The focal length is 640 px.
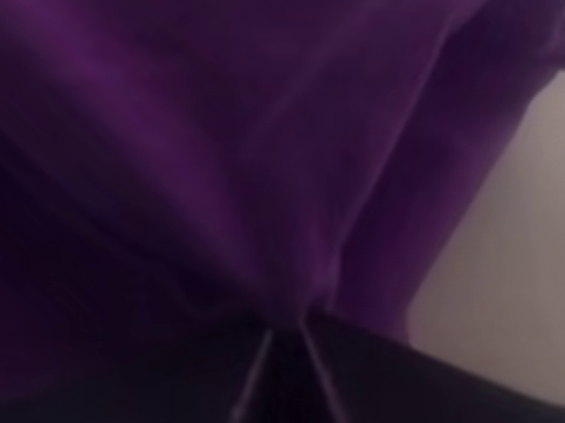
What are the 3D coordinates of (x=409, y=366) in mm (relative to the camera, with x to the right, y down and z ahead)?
(14, 18, 70)

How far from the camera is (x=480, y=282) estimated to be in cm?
15.6

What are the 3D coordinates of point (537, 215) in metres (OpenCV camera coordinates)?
(0.070, 0.002, 0.168)

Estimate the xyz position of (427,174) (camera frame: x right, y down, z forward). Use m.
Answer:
(0.029, -0.007, 0.127)

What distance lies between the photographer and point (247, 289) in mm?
97

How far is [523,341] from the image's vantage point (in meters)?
0.151

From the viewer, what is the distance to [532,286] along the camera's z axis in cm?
15.8

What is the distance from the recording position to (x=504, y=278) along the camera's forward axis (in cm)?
15.8

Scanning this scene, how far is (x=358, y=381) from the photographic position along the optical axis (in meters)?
0.066

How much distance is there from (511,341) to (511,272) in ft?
0.061

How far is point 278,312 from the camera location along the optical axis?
9.6cm

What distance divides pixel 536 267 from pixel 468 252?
0.021 metres

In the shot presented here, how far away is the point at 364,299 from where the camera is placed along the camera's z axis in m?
0.124

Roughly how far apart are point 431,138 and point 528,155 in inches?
2.50

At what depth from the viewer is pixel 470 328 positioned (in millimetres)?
150

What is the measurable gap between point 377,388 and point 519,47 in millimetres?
97
